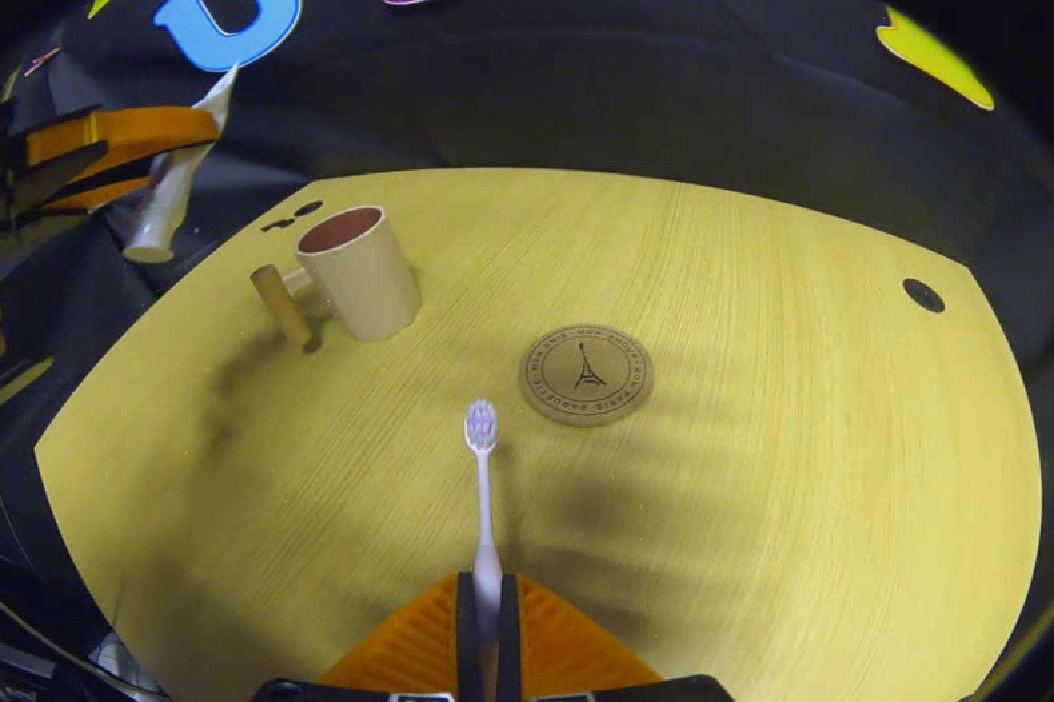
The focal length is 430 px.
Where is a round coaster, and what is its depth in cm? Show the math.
Position in the image: (590, 362)
Endpoints: (522, 375), (651, 375)
Size in pixels = 651 - 522 = 129 px
Actual size: about 9.0 cm
Distance = focal length * actual size / size in pixels = 430 * 9.0 / 129 = 30.0 cm
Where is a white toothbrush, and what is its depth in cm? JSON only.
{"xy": [483, 419], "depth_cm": 18.5}
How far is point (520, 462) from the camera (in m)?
0.259
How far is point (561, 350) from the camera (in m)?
0.306
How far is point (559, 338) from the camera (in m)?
0.313
